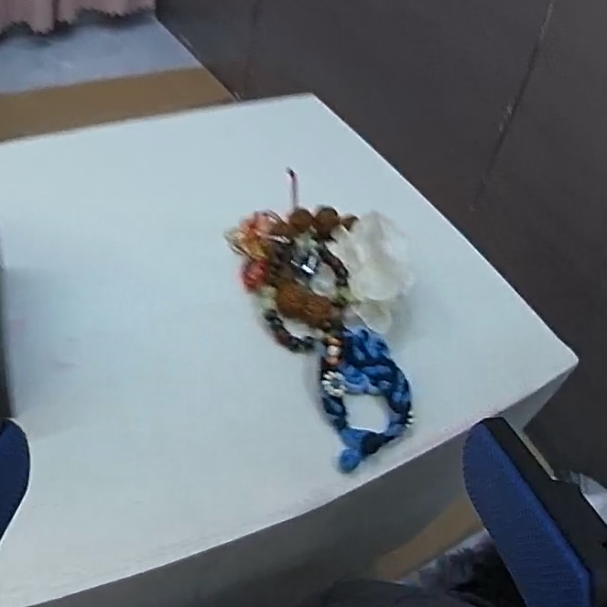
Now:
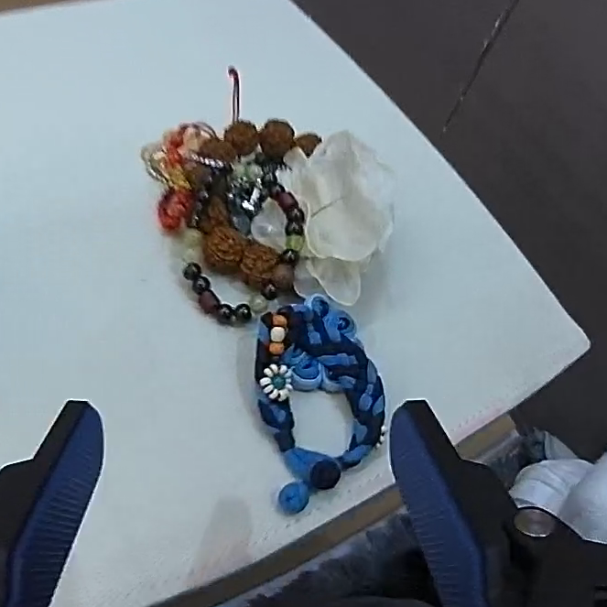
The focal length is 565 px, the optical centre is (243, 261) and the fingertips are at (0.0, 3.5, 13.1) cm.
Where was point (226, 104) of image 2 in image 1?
[287, 197]
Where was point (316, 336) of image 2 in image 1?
[360, 354]
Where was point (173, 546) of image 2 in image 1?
[264, 493]
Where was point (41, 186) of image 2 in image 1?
[151, 259]
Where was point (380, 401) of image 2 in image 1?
[407, 395]
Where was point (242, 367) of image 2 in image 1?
[308, 377]
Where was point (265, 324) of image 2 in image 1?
[323, 346]
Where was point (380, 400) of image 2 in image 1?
[407, 394]
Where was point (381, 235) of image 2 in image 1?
[404, 283]
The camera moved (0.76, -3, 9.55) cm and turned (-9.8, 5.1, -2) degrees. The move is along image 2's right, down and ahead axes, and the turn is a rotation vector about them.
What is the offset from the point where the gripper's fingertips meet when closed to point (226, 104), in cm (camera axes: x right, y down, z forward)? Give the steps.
In image 1: (287, 197)
Lens distortion: too large to triangulate
Depth by eye ≈ 32.2 cm
Right of the camera ≈ -1.0 cm
Down from the camera ≈ -9.2 cm
From the fingertips = (right, down, depth) - fingertips = (-1.0, -9.2, 32.2) - (0.0, 3.5, 13.1) = (-1.0, -12.7, 19.1) cm
If I closed now, would that point be between the fingertips? no
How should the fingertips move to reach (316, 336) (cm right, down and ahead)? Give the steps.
In image 1: (360, 354)
Lens distortion: small
With the camera's turn undone = (360, 354) rotated by (9.8, -5.1, 2) degrees = (305, 259)
Shift in y = 259 - 336 = -77 px
Pixels from centre = 259 - 261 = -2 px
Depth = (focal length · move down - pixels from centre · move ahead) / shift = (565 · (-3) - (-2) · 9.55) / (-77) = (-1695 - (-19.1)) / (-77) = -1675.9 / (-77) = 21.8 cm
Right of the camera = (x - centre x) · depth / focal length = (316 - 243) · 21.8 / 565 = 2.8 cm
Down from the camera = (y - centre y) · depth / focal length = (336 - 261) · 21.8 / 565 = 2.9 cm
From the fingertips = (right, down, depth) - fingertips = (2.8, 2.9, 21.8) - (0.0, 3.5, 13.1) = (2.8, -0.6, 8.7) cm
If I closed now, would that point be between the fingertips? no
